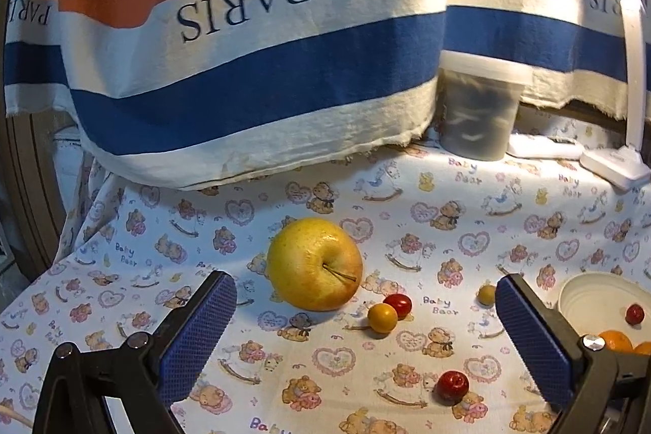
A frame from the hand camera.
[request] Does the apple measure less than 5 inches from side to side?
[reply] Yes
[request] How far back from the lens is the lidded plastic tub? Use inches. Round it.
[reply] About 12 inches from the camera.
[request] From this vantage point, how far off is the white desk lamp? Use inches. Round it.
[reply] The camera is 11 inches from the white desk lamp.
